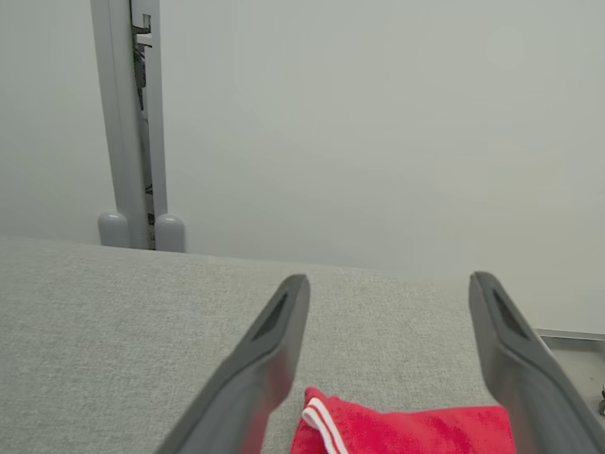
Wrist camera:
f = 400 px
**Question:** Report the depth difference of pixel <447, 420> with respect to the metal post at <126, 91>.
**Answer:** -36.6 cm

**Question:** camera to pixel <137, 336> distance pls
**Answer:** 25.0 cm

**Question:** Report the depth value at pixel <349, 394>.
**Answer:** 23.1 cm

